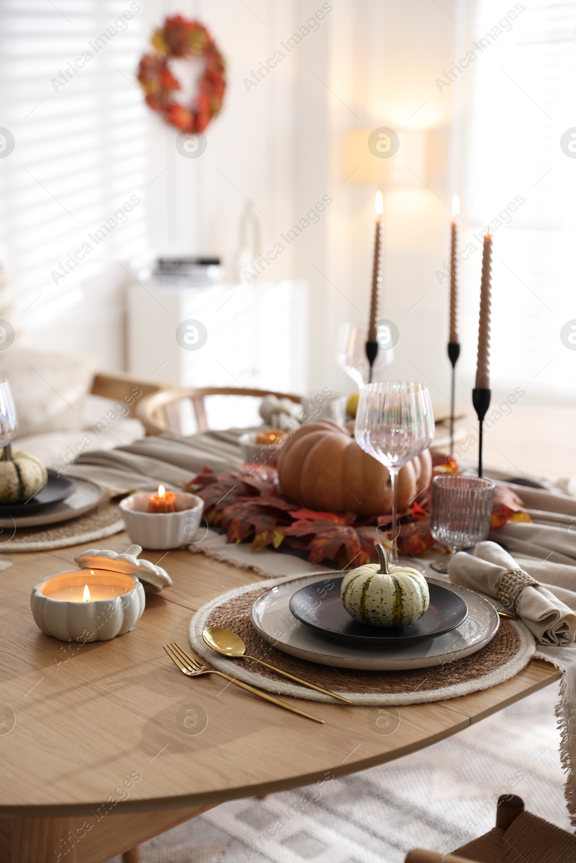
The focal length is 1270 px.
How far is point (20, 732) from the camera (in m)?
1.28
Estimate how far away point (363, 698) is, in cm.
132.2
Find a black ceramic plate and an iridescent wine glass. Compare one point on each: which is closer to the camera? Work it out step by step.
Black ceramic plate: pixel (349, 631), depth ≈ 141.2 cm
Iridescent wine glass: pixel (394, 432), depth ≈ 155.9 cm
Compare the depths: 141.2 < 155.9
Closer to the camera: black ceramic plate
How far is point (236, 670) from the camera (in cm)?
138.2
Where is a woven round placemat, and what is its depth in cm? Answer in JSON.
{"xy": [356, 680], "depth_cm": 136.3}
